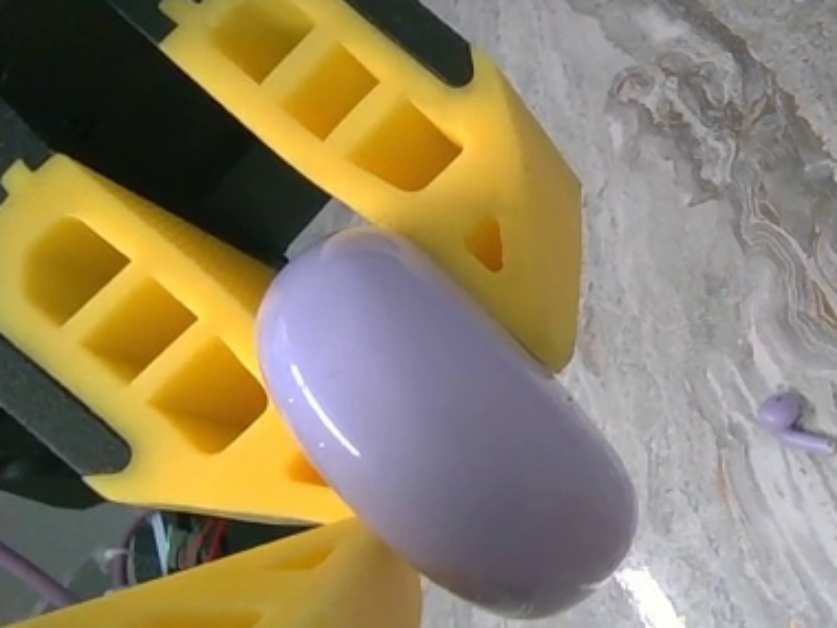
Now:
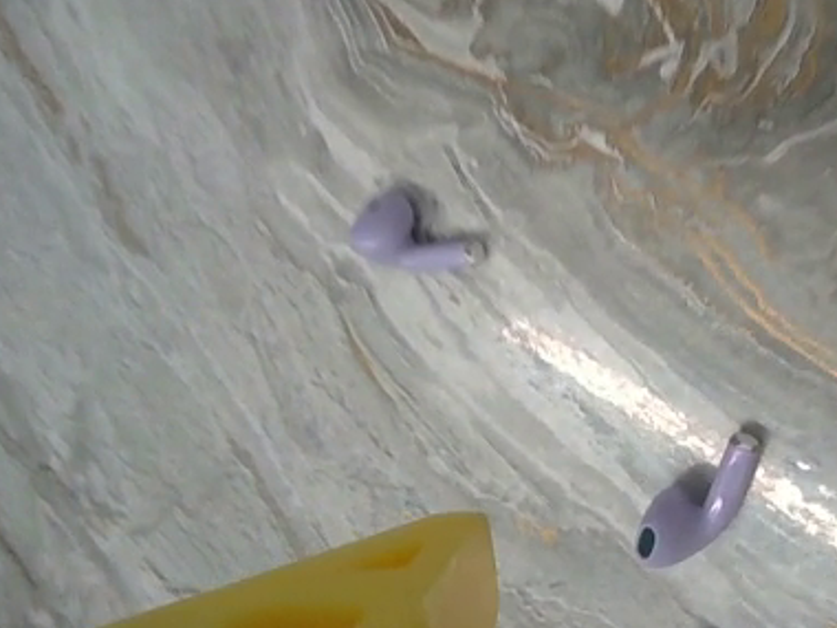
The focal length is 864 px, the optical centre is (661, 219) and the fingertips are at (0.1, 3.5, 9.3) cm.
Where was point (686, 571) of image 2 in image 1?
out of view
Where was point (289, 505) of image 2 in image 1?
[626, 563]
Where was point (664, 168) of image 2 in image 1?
out of view
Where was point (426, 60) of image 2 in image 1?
out of view
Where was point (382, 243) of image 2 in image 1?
[777, 420]
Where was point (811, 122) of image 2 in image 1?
out of view
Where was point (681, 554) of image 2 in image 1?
out of view
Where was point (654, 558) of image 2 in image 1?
out of view
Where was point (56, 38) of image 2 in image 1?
[594, 232]
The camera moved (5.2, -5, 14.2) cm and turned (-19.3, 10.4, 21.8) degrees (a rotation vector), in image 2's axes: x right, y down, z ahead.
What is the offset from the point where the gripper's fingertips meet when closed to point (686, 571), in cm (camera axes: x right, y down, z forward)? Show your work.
Same point in image 1: out of view, so can't triangulate
Depth by eye ≈ 18.2 cm
Right of the camera = (x − centre x) × depth ÷ focal length = (686 − 661) × 18.2 ÷ 864 = 0.5 cm
Down from the camera = (y − centre y) × depth ÷ focal length = (571 − 219) × 18.2 ÷ 864 = 7.4 cm
Offset = (right, down, depth) − fingertips = (0.5, 7.4, 18.2) − (0.1, 3.5, 9.3) = (0.4, 3.9, 8.9) cm
Between the fingers? no
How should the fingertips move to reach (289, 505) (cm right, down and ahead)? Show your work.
Same point in image 1: (626, 563)
Lens distortion: small
With the camera's turn undone = (626, 563) rotated by (19.3, -10.4, -21.8) degrees = (547, 281)
Disparity in x = 547 − 289 = 258 px
Pixels from centre = 547 − 661 = -114 px
Depth = (focal length × move right − pixels from centre × move ahead) ÷ disparity = (864 × 5.2 − (-114) × 14.2) ÷ 258 = (4492.8 − (-1618.8)) ÷ 258 = 6111.6 ÷ 258 = 23.7 cm
Right of the camera = (x − centre x) × depth ÷ focal length = (289 − 661) × 23.7 ÷ 864 = -10.2 cm
Down from the camera = (y − centre y) × depth ÷ focal length = (505 − 219) × 23.7 ÷ 864 = 7.8 cm
Offset = (right, down, depth) − fingertips = (-10.2, 7.8, 23.7) − (0.1, 3.5, 9.3) = (-10.3, 4.3, 14.4) cm
Between the fingers? no
